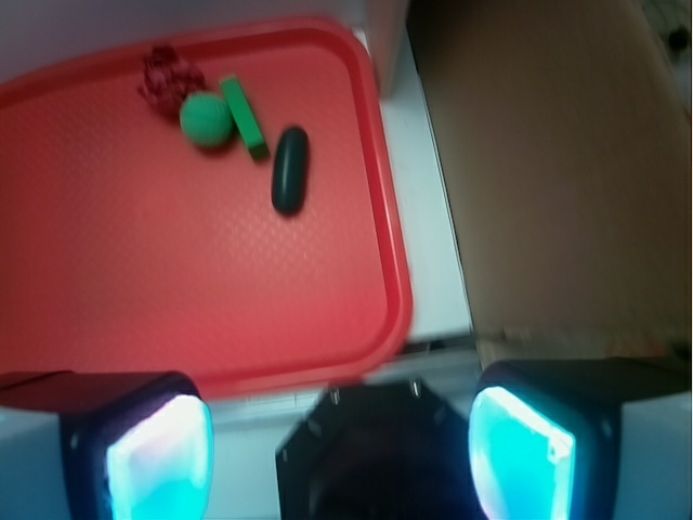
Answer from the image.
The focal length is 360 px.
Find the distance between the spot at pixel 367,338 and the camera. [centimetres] 29.6
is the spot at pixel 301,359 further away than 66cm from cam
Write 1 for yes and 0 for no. 0
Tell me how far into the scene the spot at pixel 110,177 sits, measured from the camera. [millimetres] 306
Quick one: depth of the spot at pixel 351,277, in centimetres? 30.0
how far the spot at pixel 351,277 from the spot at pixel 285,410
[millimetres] 121
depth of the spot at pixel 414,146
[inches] 12.3
